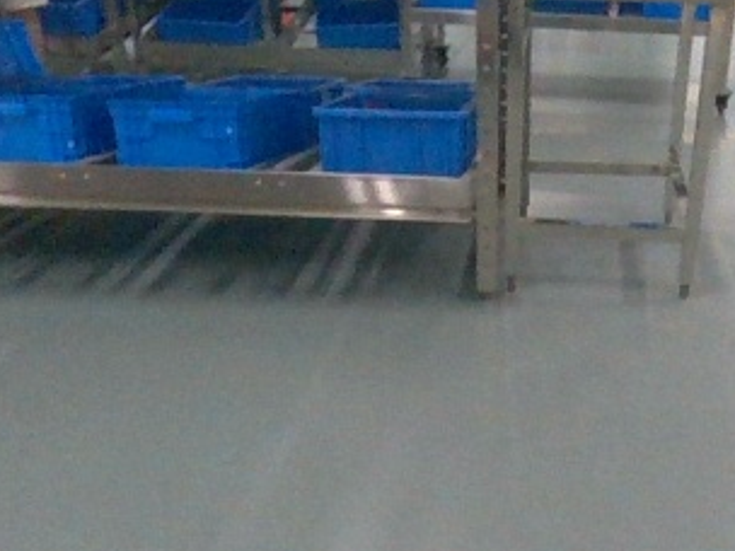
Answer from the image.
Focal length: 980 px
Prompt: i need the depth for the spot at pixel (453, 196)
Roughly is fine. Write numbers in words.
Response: Eight feet.

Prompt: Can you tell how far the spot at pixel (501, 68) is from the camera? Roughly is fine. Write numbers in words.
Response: Nine feet.

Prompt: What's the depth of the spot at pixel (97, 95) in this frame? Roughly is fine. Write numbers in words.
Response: Nine feet.

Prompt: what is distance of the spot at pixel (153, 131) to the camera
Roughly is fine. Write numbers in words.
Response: Eight feet.

